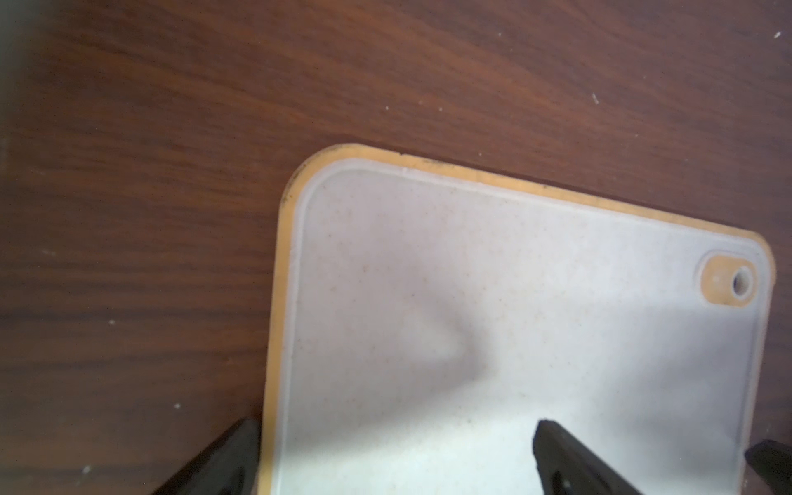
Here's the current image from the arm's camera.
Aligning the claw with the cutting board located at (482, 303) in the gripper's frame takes 1.4 in to the right and 0.9 in up.
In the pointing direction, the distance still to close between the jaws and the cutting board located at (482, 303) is 1.2 in.
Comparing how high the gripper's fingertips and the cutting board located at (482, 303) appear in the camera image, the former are lower.
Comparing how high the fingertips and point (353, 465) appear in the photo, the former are higher.
